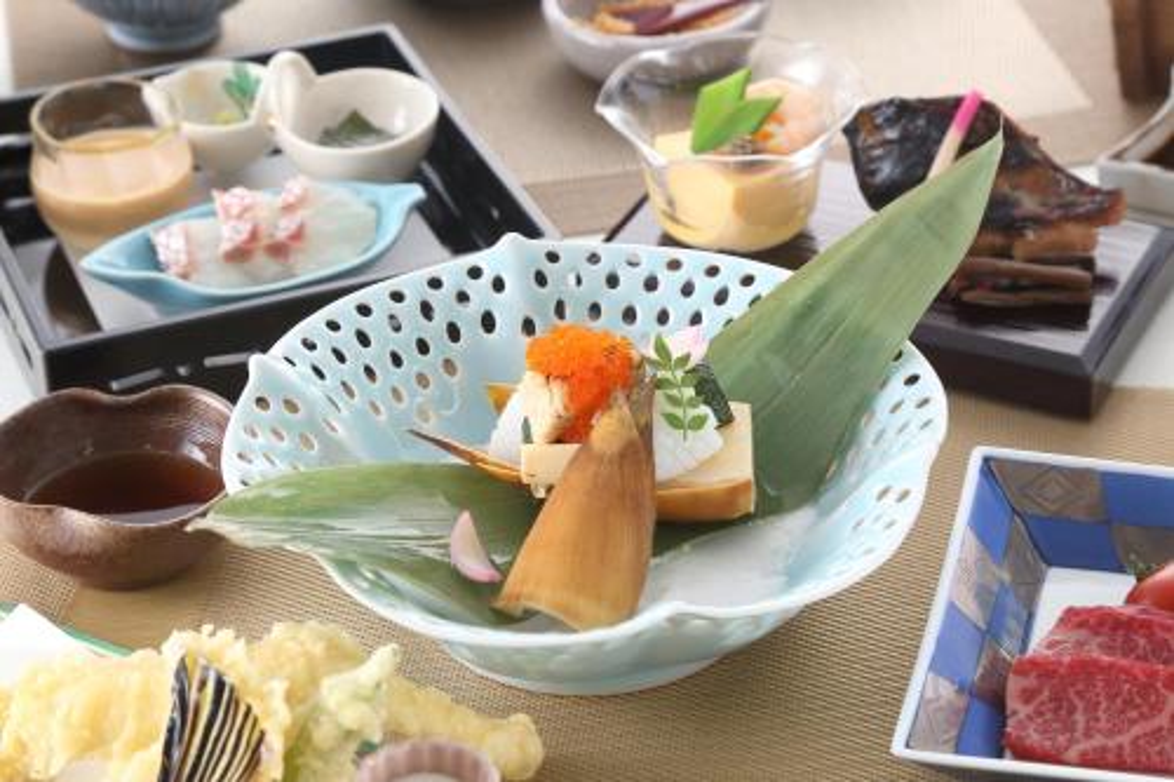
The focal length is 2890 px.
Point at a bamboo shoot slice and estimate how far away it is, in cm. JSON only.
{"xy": [592, 529], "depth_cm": 84.6}
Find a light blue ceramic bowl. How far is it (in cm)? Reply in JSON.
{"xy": [482, 344], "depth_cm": 96.8}
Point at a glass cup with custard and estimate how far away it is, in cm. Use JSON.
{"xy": [745, 163], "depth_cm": 108.2}
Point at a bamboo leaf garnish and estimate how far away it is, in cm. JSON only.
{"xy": [846, 325], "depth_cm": 92.8}
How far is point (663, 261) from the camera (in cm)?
97.1
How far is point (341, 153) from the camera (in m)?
1.167
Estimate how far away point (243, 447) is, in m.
0.882
